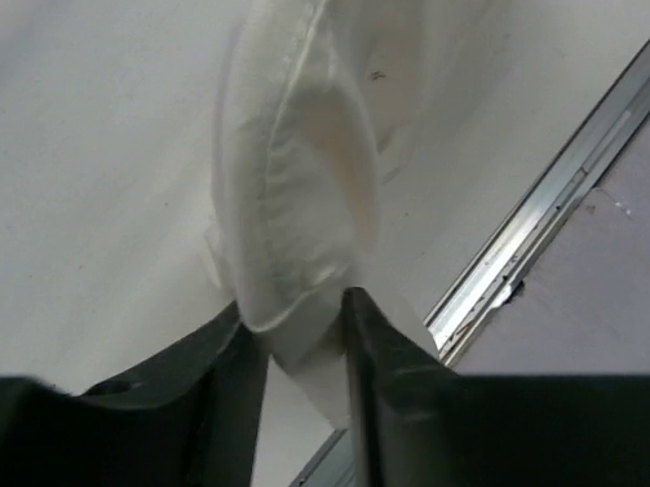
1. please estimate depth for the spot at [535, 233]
about 45.0 cm
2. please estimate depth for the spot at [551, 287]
about 43.6 cm
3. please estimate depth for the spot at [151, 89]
about 49.3 cm
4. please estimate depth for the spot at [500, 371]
about 42.5 cm
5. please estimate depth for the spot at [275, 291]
about 12.2 cm
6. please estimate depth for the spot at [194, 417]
about 7.1 cm
